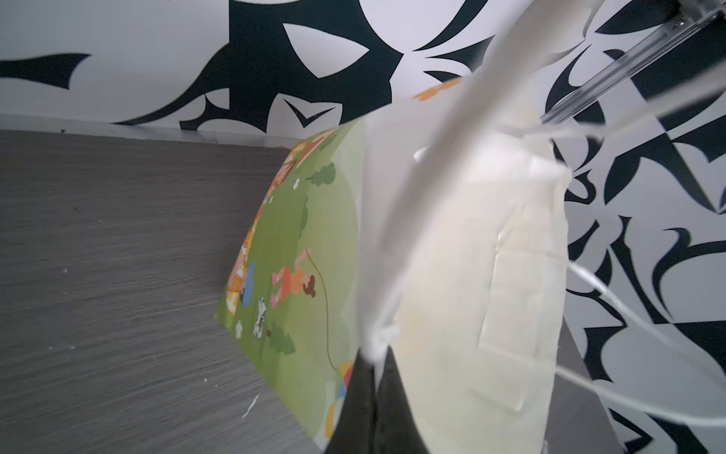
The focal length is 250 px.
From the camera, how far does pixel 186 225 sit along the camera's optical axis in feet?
1.06

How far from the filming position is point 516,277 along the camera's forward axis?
201mm

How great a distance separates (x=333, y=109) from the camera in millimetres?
437

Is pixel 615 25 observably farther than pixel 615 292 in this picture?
No

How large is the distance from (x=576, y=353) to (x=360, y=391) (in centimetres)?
73.4

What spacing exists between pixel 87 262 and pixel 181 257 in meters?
0.08

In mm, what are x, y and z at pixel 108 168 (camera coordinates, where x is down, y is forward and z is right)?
(-55, 308, -322)

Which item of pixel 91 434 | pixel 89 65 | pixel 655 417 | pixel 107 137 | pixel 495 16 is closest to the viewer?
pixel 91 434

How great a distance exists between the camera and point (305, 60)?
34.7 cm

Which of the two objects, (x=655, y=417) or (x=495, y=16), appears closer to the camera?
(x=495, y=16)

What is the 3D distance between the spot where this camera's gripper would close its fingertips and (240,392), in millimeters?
278

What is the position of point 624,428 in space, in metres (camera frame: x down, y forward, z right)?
(0.445, 0.568, 0.564)

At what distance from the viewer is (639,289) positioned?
0.54 m

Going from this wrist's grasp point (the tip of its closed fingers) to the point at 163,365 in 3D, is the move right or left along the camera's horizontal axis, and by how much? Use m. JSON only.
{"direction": "left", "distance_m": 0.220}

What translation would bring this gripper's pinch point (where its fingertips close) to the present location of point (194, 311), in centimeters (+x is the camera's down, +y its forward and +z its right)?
(5.2, 20.0, -20.6)

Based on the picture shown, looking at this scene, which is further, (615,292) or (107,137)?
(615,292)

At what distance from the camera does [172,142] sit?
351 millimetres

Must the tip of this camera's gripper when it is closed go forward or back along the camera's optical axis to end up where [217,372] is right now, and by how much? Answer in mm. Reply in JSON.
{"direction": "forward", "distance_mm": 190}

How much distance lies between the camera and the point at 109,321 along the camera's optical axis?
261 millimetres

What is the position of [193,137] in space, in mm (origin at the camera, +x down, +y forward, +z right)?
(-113, 380, -270)

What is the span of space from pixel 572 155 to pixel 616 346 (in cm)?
42.9

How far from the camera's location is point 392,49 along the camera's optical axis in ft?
1.22

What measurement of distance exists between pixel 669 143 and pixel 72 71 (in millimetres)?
940

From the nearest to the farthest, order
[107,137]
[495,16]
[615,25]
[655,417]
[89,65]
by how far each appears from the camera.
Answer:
[89,65]
[107,137]
[495,16]
[615,25]
[655,417]

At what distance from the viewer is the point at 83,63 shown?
277 mm

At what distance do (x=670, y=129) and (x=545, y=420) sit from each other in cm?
62.8

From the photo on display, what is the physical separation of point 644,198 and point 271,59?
74.3 cm
